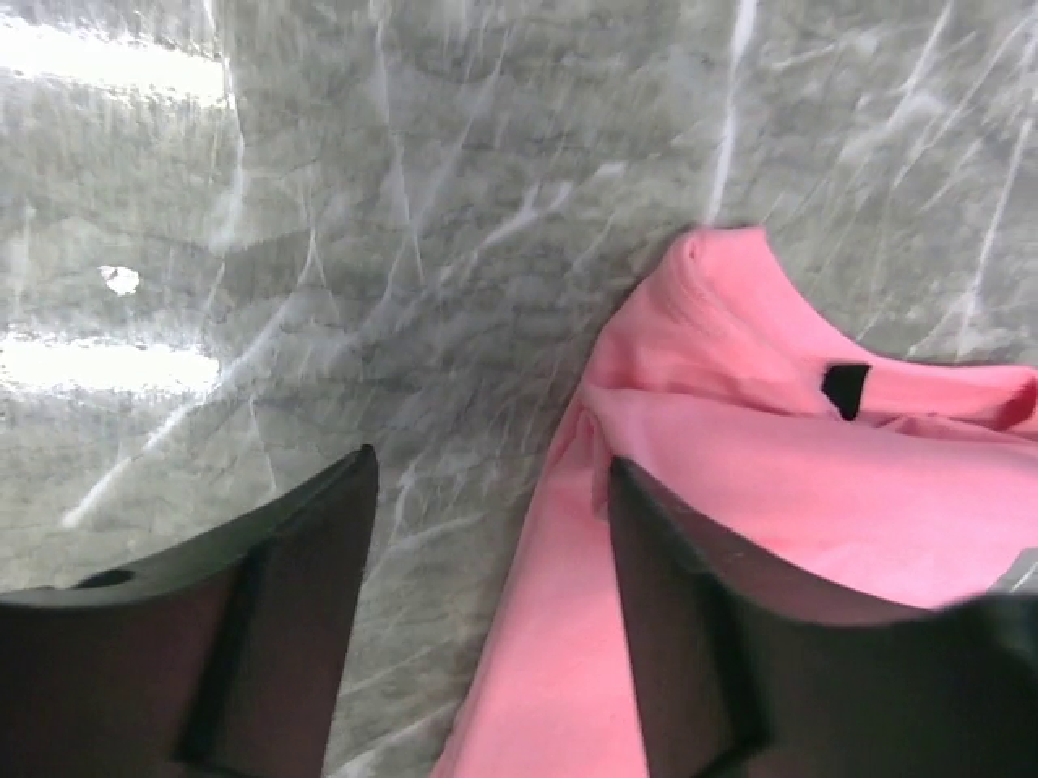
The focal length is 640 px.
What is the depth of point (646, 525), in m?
0.111
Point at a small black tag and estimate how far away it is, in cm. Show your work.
Location: (845, 380)
Opposite edges: (837, 409), (849, 364)
Size in pixels = √((849 − 837)² + (409 − 364)²) = 47 px
True size ≈ 1.5 cm
Distance from the camera = focal length × true size ÷ size in pixels = 640 × 1.5 ÷ 47 = 20.4 cm
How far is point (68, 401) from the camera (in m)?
0.147
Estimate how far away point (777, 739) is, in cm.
6.1
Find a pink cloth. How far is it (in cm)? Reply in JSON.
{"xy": [905, 501], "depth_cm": 18.7}
